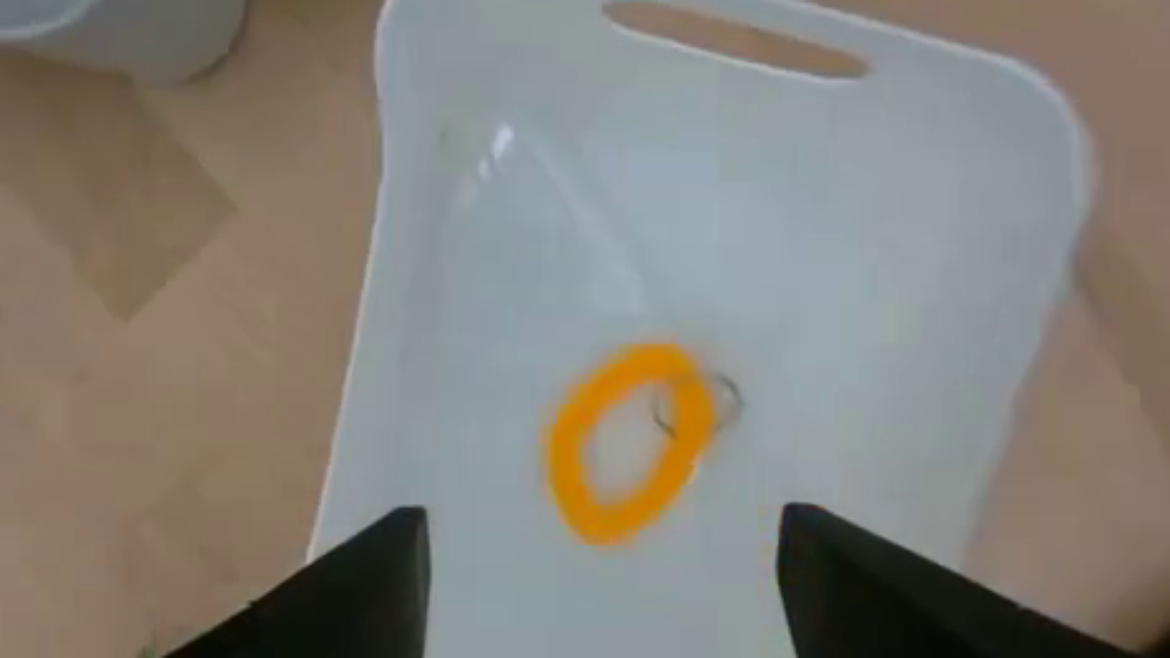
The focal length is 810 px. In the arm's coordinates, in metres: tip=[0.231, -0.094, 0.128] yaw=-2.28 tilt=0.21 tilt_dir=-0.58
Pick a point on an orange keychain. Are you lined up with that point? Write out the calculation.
Orange keychain: at (621, 440)
Where the gripper would land: (571, 399)
Offset right in the picture ≈ 0.015 m
Offset up in the picture ≈ -0.012 m
Picture right, in the arm's axes = (cos(yaw), sin(yaw)) = (cos(-2.28), sin(-2.28)) = (-0.651, -0.759)
Picture up, in the arm's axes = (-sin(yaw), cos(yaw)) = (0.759, -0.651)
Move = offset right × picture right + offset up × picture up = 0.015 × (-0.651, -0.759) + (-0.012) × (0.759, -0.651) = (-0.019, -0.004) m
New position = tip + move = (0.231, -0.094) + (-0.019, -0.004) = (0.212, -0.098) m
Distance to move = √((-0.019)² + (-0.004)²) = 0.019 m
Lined up (within 0.02 m)? 0.019 < 0.02, so yes
